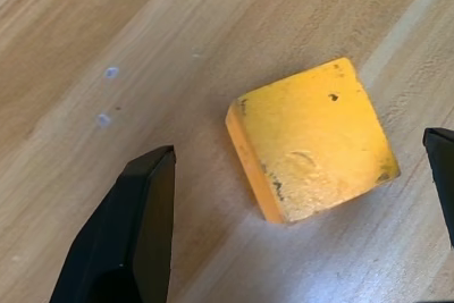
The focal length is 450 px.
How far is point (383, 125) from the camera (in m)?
0.173
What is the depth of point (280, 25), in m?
0.176
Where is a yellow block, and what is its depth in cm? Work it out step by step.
Pixel: (310, 141)
Edge pixels: (285, 80), (337, 204)
Size in pixels = sqrt((337 - 285)^2 + (204 - 80)^2) = 134 px
Real size: about 3.9 cm
Depth = focal length * real size / size in pixels = 450 * 3.9 / 134 = 13.1 cm
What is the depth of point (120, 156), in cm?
16.2
